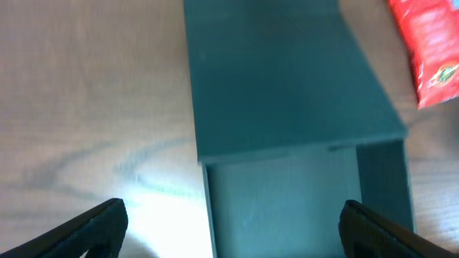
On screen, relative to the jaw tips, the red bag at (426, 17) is higher.
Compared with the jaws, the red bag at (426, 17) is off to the right.
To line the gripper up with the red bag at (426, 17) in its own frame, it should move 24 centimetres right and 7 centimetres up.
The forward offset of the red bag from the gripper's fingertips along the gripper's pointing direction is 25 centimetres.
